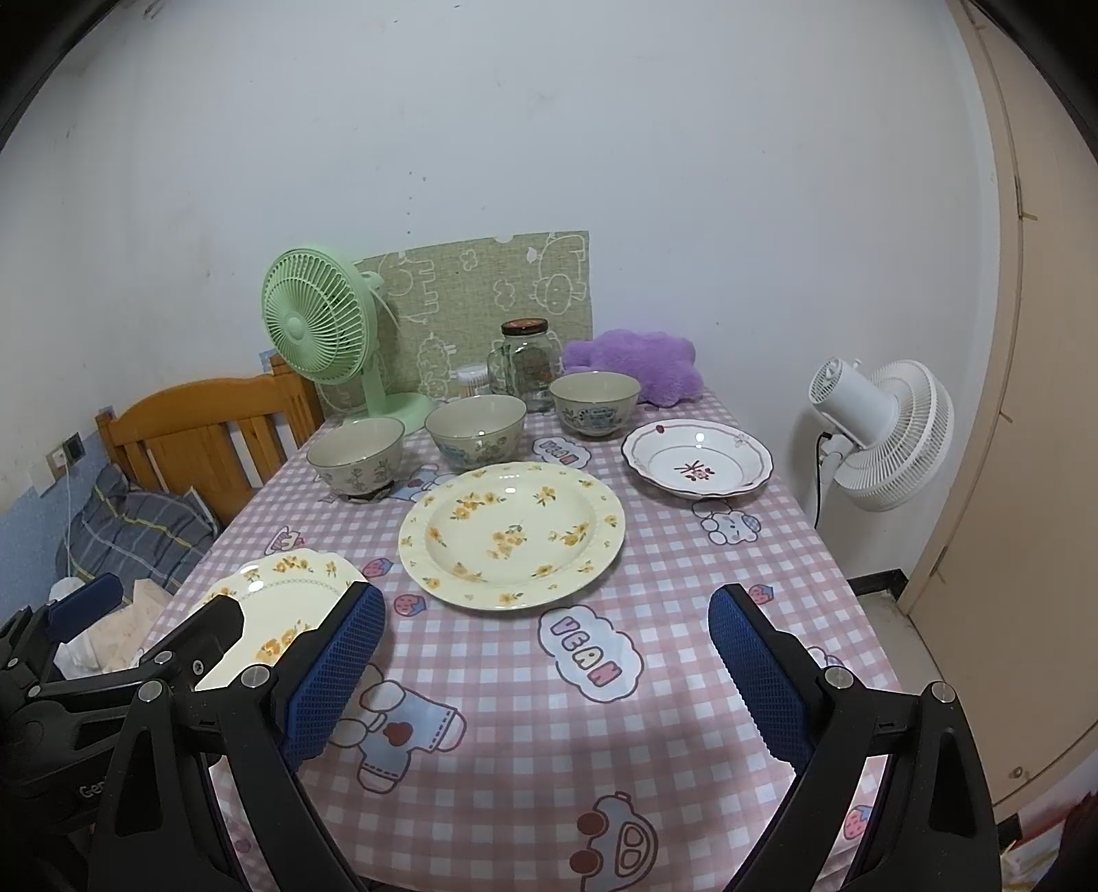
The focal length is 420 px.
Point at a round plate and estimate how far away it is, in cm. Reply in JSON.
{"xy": [516, 534], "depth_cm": 40.8}
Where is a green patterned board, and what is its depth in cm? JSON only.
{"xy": [451, 296], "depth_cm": 67.9}
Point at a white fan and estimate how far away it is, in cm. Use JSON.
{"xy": [893, 416], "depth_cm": 52.8}
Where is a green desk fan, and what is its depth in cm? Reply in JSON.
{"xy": [318, 302], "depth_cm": 46.2}
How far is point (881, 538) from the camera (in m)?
0.943
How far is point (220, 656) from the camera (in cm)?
10.2
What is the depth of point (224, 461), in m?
0.836
